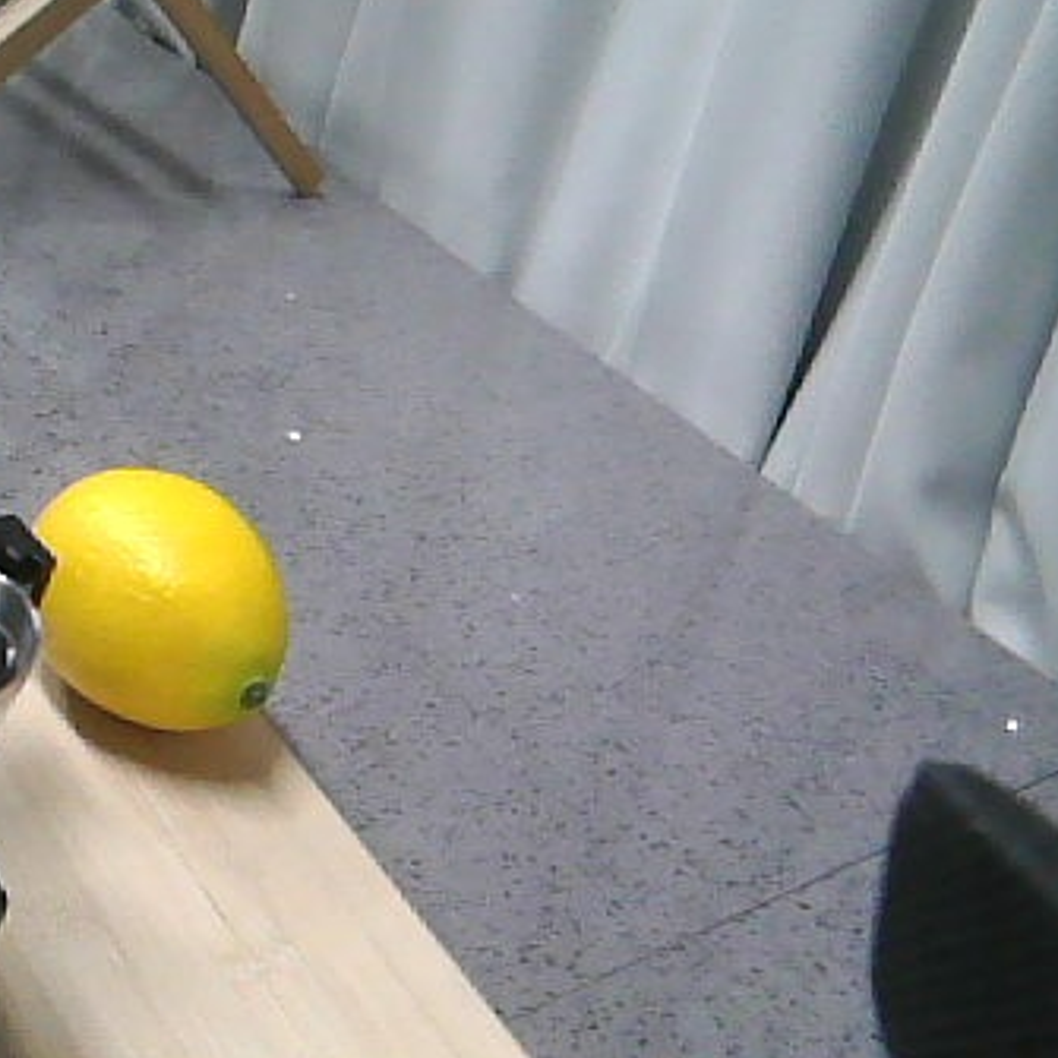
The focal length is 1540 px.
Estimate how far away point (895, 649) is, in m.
0.619
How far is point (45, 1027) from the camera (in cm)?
34.3
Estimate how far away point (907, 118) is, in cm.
68.7
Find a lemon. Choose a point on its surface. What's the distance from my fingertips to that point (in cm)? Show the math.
Where the fingertips would meet: pixel (430, 872), depth ≈ 11.7 cm
Lemon: pixel (168, 620), depth ≈ 39.9 cm
Ahead = object depth − fingertip depth = 39.9 − 11.7 = 28.2 cm
Right of the fingertips ≈ -6.6 cm
Down from the fingertips ≈ 1.2 cm
Total distance = √(ahead² + right² + down²) = √(28.2² + (-6.6)² + 1.2²) = 29.0 cm
